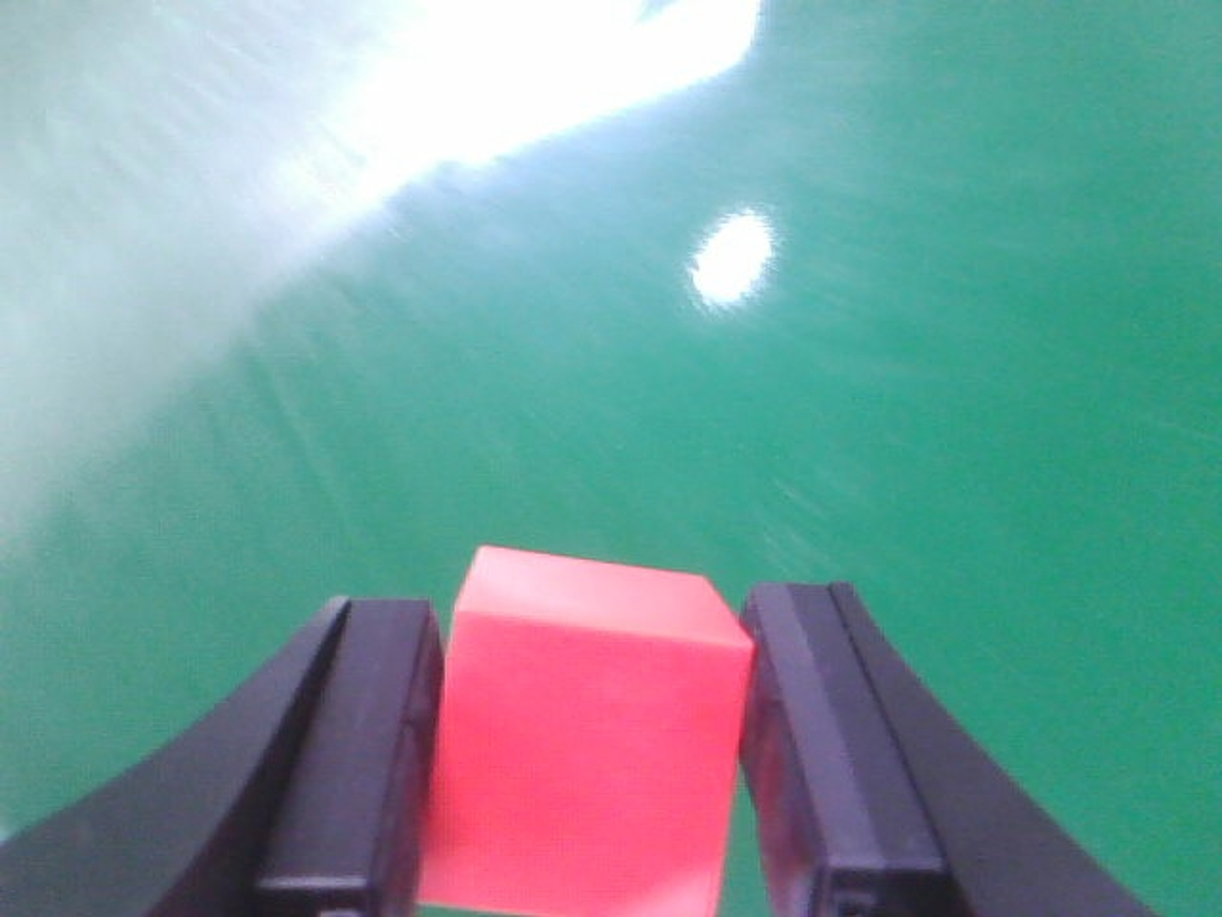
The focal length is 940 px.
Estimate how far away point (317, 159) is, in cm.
37.9
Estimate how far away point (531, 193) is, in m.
0.372
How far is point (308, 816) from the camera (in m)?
0.080
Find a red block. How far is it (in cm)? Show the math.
Pixel: (596, 677)
Endpoints: (440, 722), (733, 762)
Size in the image = sqrt((733 - 440)^2 + (762 - 722)^2) = 296 px
Actual size ≈ 3.4 cm
Distance = focal length * actual size / size in the image = 940 * 3.4 / 296 = 10.8 cm
